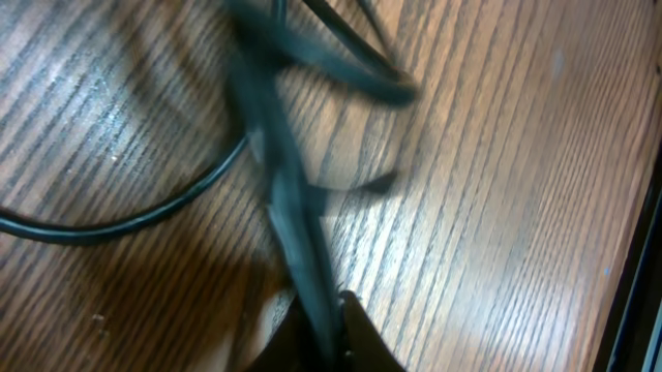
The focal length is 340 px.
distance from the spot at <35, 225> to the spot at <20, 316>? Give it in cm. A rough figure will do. It's about 2 cm.
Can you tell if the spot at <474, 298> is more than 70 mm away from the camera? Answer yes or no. Yes
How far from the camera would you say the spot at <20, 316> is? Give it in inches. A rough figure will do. Around 3 in.
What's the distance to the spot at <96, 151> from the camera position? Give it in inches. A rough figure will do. The spot at <96, 151> sits about 3 in away.
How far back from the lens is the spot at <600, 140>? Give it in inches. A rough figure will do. 7 in from the camera.
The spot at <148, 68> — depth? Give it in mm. Approximately 92 mm.
